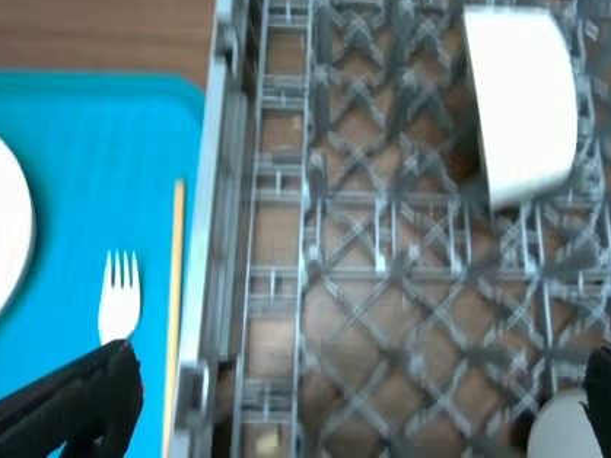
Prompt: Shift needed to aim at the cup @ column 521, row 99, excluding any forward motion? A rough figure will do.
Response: Centering the claw on the cup @ column 521, row 99 means moving it 8 cm to the right and 2 cm up.

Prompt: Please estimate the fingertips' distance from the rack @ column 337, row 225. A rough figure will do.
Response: The rack @ column 337, row 225 lies roughly 24 cm from the fingertips.

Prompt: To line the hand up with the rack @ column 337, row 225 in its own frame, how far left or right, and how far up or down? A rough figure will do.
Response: The alignment correction needed for the rack @ column 337, row 225 in the gripper frame is 2 cm to the left and 9 cm down.

